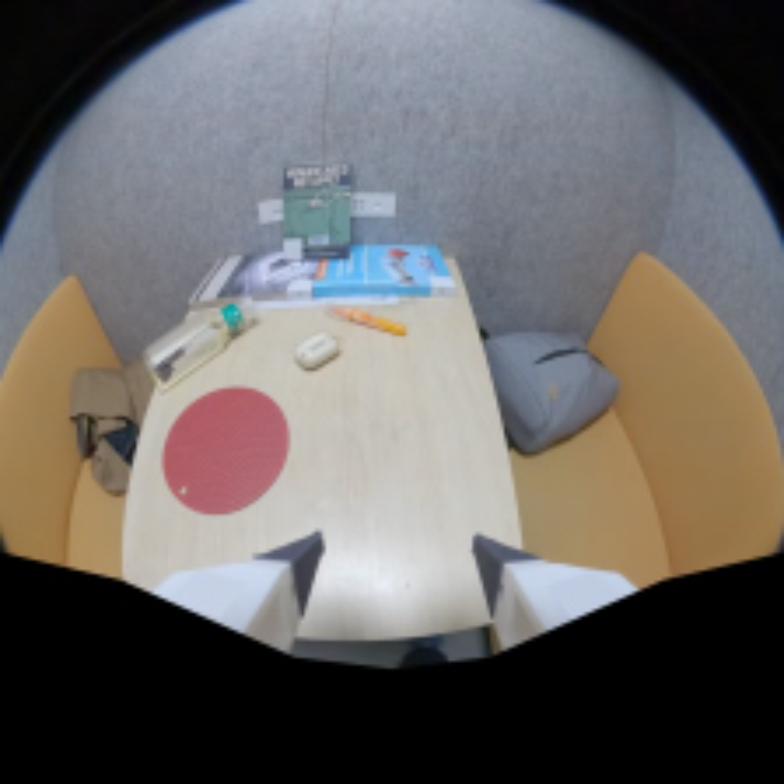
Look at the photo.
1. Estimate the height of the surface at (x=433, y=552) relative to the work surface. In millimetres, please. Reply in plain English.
It's 0 millimetres up.
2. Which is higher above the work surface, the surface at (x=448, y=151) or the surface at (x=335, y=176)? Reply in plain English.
The surface at (x=448, y=151) is higher.
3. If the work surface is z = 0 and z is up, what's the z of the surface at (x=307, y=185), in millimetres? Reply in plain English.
Its height is 184 millimetres.
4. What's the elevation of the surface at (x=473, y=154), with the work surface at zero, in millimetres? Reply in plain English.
Its height is 266 millimetres.
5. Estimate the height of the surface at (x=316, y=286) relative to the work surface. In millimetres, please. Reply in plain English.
Its height is 24 millimetres.
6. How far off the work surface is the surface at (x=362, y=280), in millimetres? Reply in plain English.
Its height is 24 millimetres.
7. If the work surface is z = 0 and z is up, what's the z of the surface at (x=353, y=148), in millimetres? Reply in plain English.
Its height is 258 millimetres.
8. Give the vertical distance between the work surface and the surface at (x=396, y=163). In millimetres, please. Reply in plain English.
Its height is 223 millimetres.
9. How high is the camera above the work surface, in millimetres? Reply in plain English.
It's 290 millimetres up.
